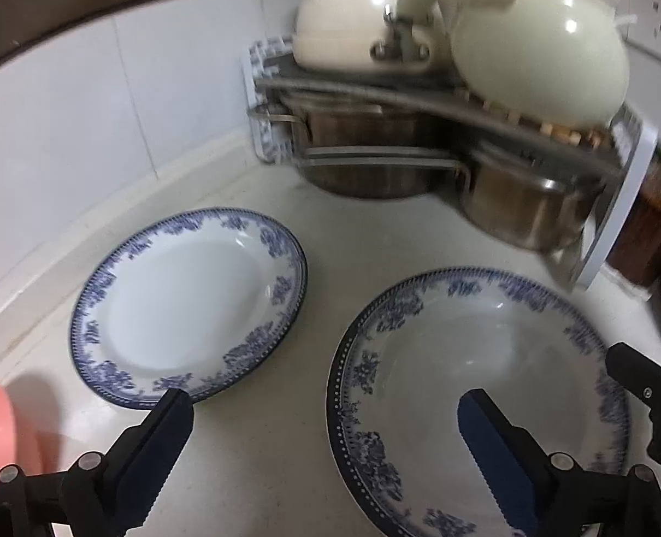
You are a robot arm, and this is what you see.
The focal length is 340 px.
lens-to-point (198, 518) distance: 140 mm
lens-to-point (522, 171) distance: 233 mm
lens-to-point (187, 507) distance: 144 mm
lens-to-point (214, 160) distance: 367 mm
